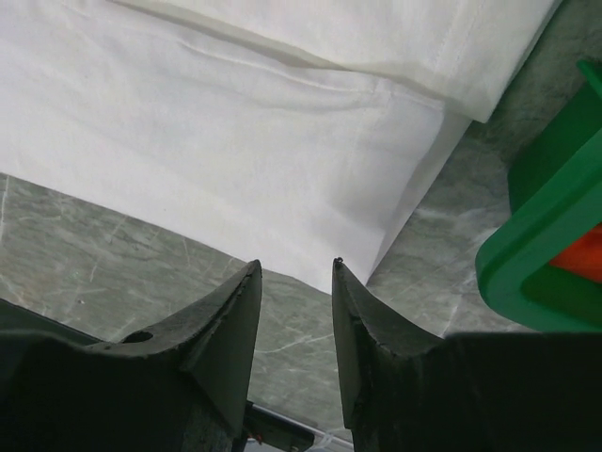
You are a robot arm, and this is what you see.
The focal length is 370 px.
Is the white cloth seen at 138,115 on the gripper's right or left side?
left
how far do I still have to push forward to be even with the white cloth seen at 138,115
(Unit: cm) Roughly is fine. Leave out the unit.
7
